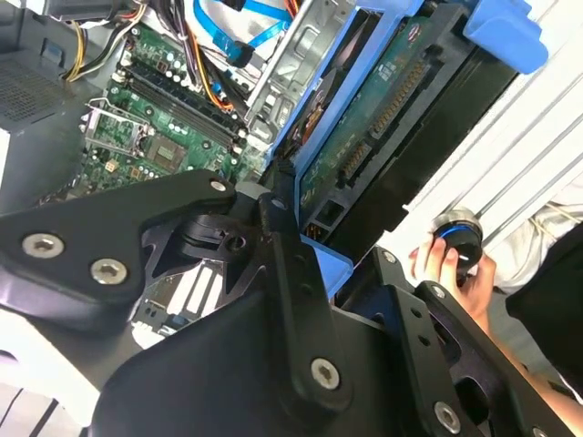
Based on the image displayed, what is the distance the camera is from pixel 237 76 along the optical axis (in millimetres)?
351

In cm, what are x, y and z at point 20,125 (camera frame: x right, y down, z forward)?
(-23.2, -7.9, 30.7)

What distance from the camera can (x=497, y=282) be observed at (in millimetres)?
778

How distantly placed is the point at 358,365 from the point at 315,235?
0.185 ft

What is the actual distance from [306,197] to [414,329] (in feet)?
0.21

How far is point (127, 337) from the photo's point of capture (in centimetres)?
6.8

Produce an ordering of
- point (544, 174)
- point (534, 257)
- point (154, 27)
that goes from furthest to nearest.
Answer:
1. point (534, 257)
2. point (544, 174)
3. point (154, 27)

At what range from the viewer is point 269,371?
0.217ft

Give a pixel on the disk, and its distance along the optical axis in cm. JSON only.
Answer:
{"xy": [370, 119], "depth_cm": 11.2}

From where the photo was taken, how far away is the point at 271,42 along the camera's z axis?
1.109 ft

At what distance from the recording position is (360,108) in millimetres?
123

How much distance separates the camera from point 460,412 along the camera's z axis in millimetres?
70

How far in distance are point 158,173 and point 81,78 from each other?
0.14m

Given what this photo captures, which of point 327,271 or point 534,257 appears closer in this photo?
point 327,271

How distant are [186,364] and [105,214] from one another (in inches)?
1.47

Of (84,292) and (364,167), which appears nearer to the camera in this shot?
(84,292)

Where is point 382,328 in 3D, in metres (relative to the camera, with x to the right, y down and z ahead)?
(0.023, 0.028, 0.092)

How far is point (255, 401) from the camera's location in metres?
0.06
